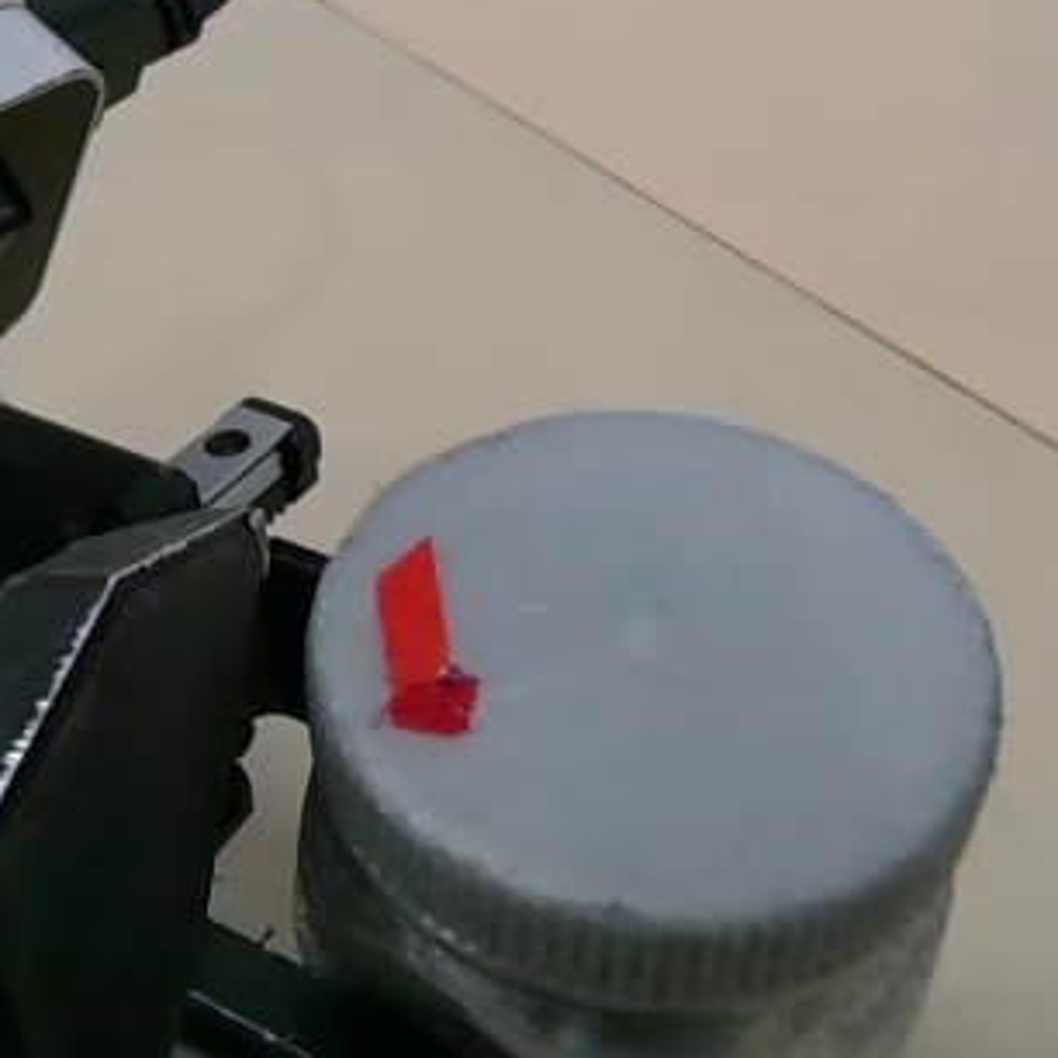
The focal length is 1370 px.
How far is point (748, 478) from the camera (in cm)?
11.3
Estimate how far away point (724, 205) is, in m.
0.464
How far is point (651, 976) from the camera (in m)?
0.089
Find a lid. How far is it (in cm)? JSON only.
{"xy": [658, 686], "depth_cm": 9.8}
